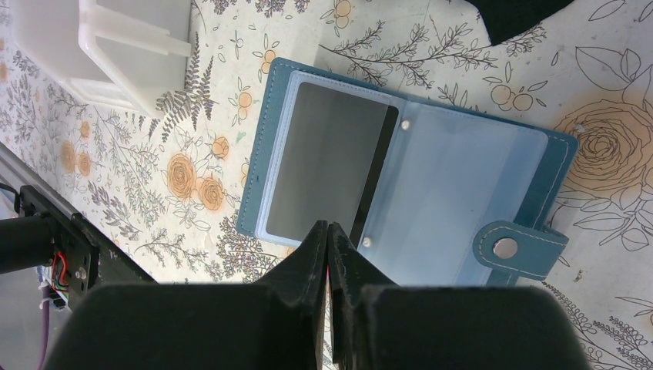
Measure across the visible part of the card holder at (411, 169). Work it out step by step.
Actual span ≈ 14.8 cm
Edges: (253, 148), (543, 225)
Span in the image = √((543 − 253)² + (225 − 148)²) = 300 px
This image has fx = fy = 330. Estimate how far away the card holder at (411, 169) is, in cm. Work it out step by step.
Depth = focal length × actual span ÷ span in the image = 330 × 14.8 ÷ 300 = 16.3 cm
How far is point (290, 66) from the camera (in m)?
0.173
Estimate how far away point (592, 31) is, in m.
0.142
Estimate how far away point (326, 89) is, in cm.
17.0
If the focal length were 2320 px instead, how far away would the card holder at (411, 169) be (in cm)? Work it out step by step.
Depth = focal length × actual span ÷ span in the image = 2320 × 14.8 ÷ 300 = 114.5 cm
